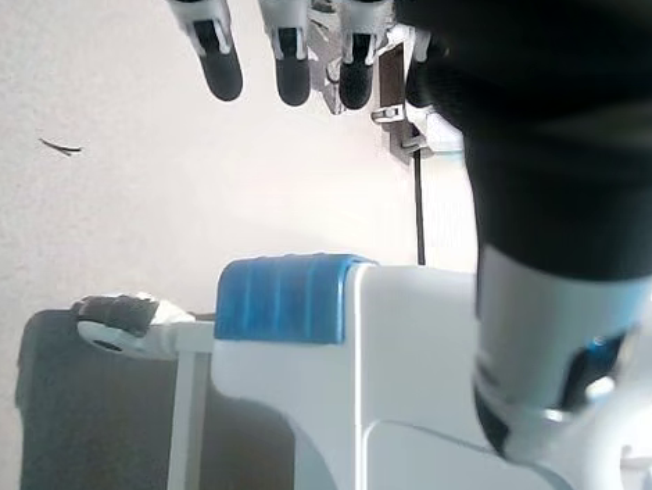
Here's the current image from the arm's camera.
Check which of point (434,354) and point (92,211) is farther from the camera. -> point (92,211)
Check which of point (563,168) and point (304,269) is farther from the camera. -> point (304,269)
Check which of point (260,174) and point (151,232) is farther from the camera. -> point (260,174)
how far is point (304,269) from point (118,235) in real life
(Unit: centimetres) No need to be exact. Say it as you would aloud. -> forty-six centimetres
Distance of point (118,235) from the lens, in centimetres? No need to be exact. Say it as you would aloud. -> sixty-seven centimetres
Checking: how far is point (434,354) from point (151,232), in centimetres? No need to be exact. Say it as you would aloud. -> fifty-seven centimetres
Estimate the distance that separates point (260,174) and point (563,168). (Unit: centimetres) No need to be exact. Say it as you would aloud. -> ninety-one centimetres
